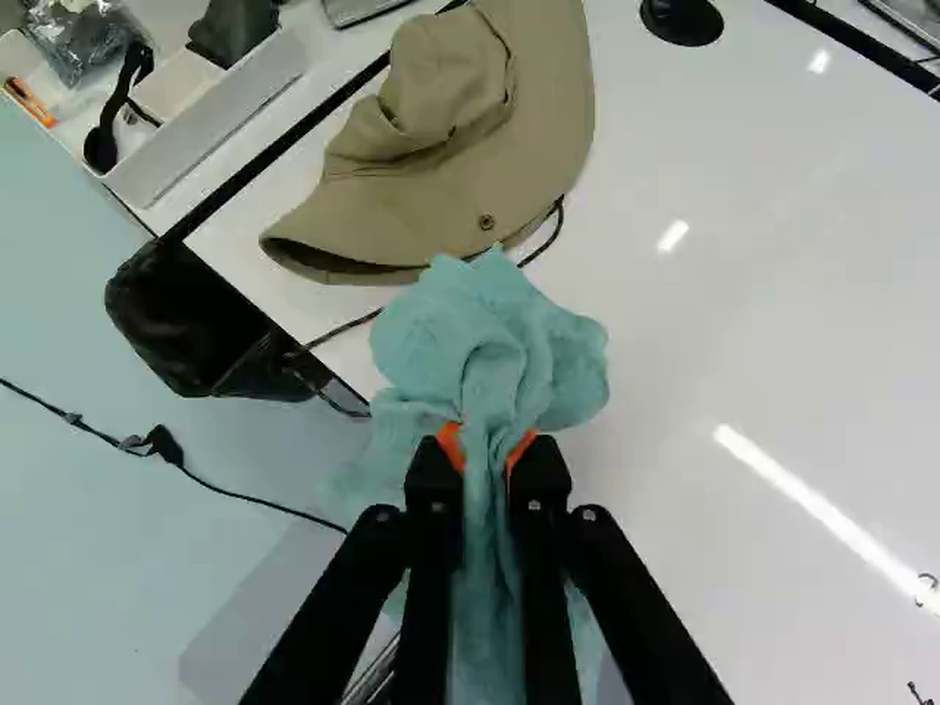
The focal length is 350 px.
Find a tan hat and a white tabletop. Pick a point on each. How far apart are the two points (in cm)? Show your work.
Tan hat: at (441, 190), depth ≈ 26.7 cm
White tabletop: at (707, 263), depth ≈ 28.1 cm
Offset in the image plane ≈ 21.9 cm
Depth offset = 28.1 - 26.7 = 1.4 cm
Straight-line distance = √(offset in the image plane² + depth offset²) = √(21.9² + 1.4²) = 21.9 cm
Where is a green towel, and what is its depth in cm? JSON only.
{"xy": [492, 345], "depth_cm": 14.9}
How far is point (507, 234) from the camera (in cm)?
27.2
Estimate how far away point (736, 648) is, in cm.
21.3
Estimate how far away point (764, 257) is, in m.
0.282
